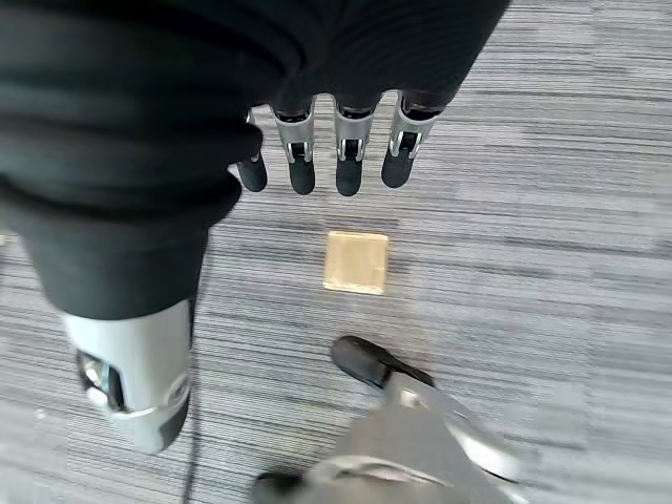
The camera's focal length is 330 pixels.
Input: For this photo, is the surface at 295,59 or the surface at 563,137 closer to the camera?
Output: the surface at 295,59
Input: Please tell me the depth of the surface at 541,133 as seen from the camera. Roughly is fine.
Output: about 567mm
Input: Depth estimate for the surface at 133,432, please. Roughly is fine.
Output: about 79mm
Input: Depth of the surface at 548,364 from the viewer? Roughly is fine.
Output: about 542mm
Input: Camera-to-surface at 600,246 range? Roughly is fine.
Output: about 541mm
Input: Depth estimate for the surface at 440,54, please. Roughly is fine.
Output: about 72mm
